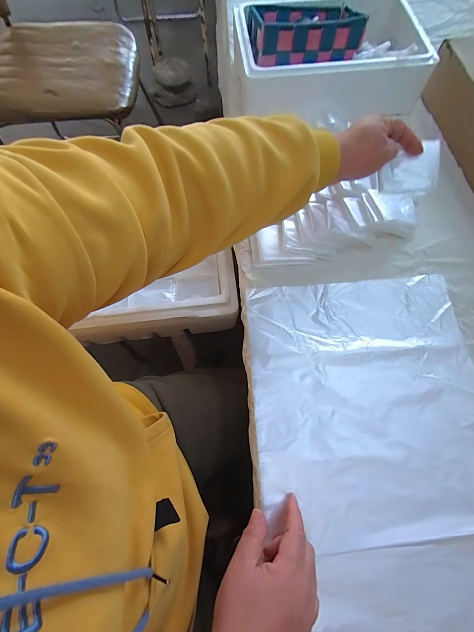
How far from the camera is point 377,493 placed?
32.3 centimetres

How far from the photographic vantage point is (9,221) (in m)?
0.14

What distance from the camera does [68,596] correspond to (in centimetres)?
16.6

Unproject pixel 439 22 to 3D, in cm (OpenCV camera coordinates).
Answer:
(44.9, -64.8, 65.3)

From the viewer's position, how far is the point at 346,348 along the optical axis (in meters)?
0.38

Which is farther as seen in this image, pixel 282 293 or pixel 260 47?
pixel 260 47

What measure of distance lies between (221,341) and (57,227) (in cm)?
75.7

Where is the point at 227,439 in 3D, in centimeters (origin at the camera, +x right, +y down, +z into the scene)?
(-1.4, 19.0, 43.0)

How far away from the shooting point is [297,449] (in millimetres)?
338

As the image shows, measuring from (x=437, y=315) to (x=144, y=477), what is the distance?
42.3 cm

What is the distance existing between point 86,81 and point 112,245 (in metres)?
0.87

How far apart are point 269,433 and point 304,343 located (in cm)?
12.6

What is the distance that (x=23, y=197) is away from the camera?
0.15 metres

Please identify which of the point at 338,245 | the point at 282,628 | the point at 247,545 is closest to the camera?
the point at 282,628

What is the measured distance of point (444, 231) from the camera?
1.474ft

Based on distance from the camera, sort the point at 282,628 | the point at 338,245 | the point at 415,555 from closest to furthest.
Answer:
the point at 282,628 → the point at 415,555 → the point at 338,245

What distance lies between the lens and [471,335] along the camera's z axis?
39.0 centimetres

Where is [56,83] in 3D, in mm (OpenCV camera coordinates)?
(-472, -607, 776)

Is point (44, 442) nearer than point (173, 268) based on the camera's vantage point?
Yes

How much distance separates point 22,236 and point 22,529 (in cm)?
16.2

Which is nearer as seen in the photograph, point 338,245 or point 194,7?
point 338,245

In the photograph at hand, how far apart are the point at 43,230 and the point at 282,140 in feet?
0.75

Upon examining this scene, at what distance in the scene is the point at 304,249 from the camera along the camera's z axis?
408mm
